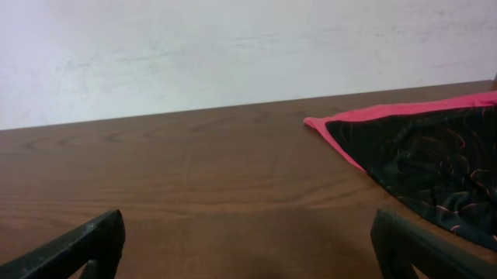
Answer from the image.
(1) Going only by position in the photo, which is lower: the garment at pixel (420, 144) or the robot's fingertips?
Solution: The robot's fingertips.
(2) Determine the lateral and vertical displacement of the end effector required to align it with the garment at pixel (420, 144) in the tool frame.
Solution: 27.0 centimeters right, then 9.9 centimeters down.
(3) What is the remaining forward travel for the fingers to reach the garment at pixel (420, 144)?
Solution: Roughly 28.0 centimeters.
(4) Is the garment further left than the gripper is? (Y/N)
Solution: N.
